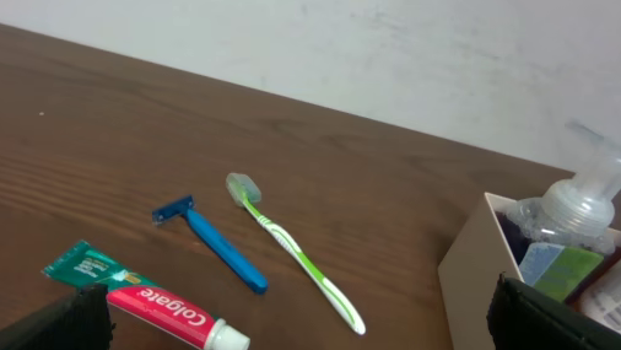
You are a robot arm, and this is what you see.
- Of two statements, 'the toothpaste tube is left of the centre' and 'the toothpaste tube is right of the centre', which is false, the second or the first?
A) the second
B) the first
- A
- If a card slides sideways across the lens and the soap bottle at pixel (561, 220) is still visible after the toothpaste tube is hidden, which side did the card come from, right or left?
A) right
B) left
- B
